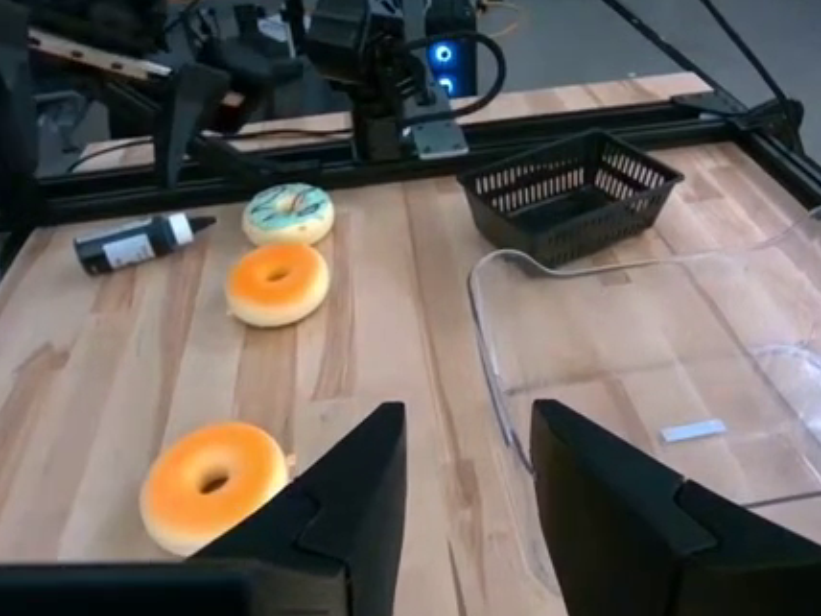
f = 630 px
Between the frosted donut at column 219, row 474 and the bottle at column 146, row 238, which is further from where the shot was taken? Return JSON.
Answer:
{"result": "bottle"}
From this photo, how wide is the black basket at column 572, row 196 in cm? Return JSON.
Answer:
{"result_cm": 16.5}
